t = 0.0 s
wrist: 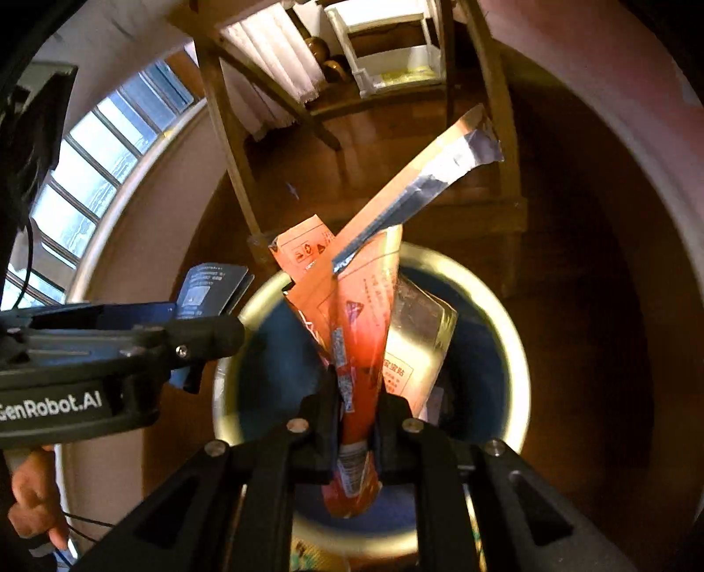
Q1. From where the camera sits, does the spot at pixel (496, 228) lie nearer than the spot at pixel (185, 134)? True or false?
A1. True

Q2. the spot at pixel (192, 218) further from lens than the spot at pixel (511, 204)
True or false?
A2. True

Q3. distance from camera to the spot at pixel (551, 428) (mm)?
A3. Approximately 279 millimetres

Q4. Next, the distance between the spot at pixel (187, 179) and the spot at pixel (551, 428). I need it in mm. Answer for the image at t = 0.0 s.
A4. Approximately 1020 millimetres

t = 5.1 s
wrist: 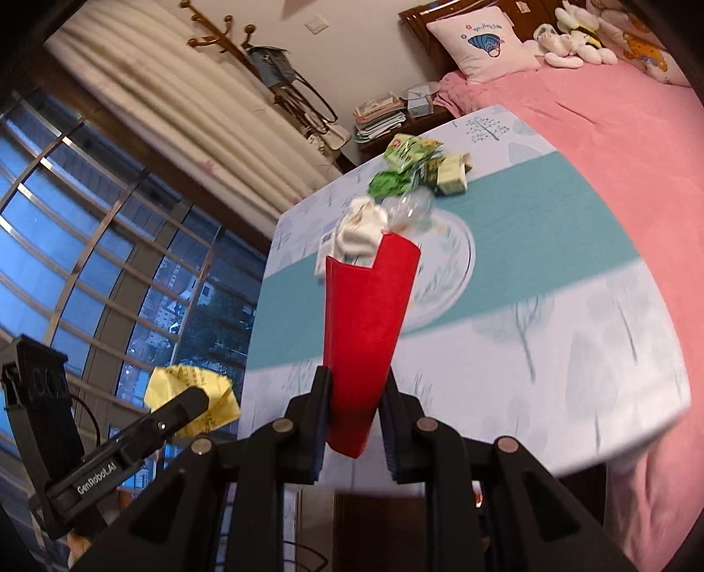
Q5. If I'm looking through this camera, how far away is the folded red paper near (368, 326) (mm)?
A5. Approximately 96 millimetres

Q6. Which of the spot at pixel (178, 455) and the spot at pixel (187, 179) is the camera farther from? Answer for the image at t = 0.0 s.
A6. The spot at pixel (187, 179)

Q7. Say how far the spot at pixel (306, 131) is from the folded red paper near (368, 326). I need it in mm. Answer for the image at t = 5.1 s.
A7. Approximately 1236 millimetres

